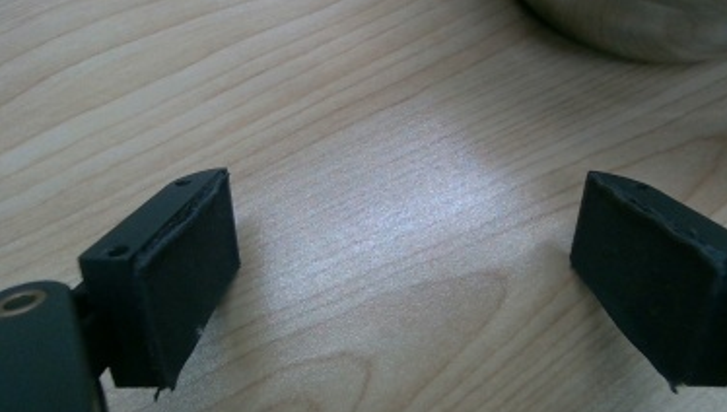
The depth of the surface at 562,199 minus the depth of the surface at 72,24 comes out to -0.03 meters.
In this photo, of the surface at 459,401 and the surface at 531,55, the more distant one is the surface at 531,55.
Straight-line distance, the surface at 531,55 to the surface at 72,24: 0.15 meters.
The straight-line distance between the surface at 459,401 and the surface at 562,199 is 0.06 meters.
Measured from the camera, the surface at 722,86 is 0.13 meters away.
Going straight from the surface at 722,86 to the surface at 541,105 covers 0.06 meters.
